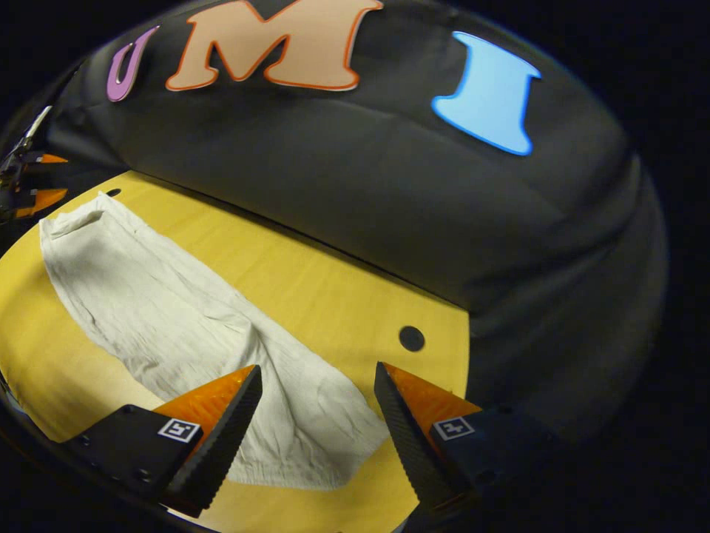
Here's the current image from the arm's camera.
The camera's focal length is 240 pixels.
the surface at 400,389 observed depth:
10.8 cm
farther from camera (the surface at 165,331 vs the surface at 387,314):
The surface at 387,314
the surface at 400,389–the surface at 123,312 distance:
36.5 cm
